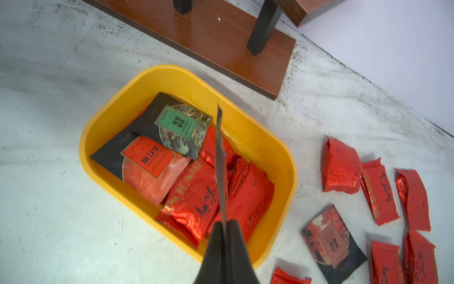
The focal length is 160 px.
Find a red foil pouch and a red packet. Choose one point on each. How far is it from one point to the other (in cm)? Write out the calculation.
Red foil pouch: pixel (341, 163), depth ≈ 27.4 cm
Red packet: pixel (376, 185), depth ≈ 29.2 cm
Offset across the image ≈ 8.8 cm
Depth offset = 29.2 − 27.4 = 1.8 cm
Total distance = √(offset across the image² + depth offset²) = √(8.8² + 1.8²) = 9.0 cm
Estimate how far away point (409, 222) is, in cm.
29.1
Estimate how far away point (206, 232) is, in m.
0.184
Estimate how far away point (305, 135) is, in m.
0.307
